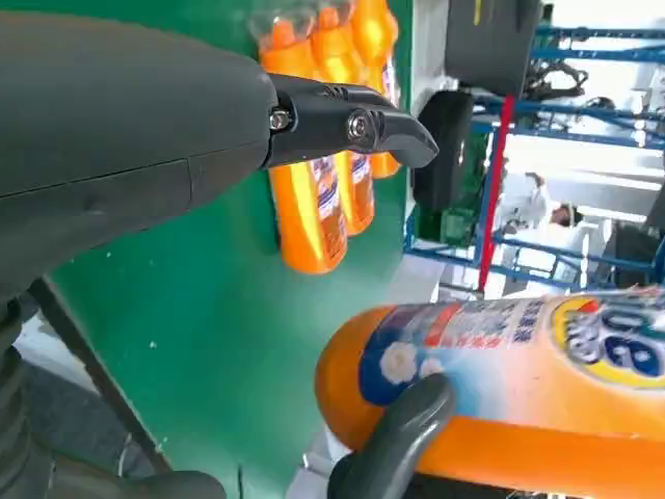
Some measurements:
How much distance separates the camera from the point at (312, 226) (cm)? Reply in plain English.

The point at (312, 226) lies at roughly 45.8 cm from the camera.

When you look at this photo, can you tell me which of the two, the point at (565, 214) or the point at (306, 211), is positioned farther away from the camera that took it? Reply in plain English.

Depth comparison of the point at (565, 214) and the point at (306, 211): the farther is the point at (565, 214).

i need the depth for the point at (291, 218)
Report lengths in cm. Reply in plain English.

The camera is separated from the point at (291, 218) by 45.5 cm.

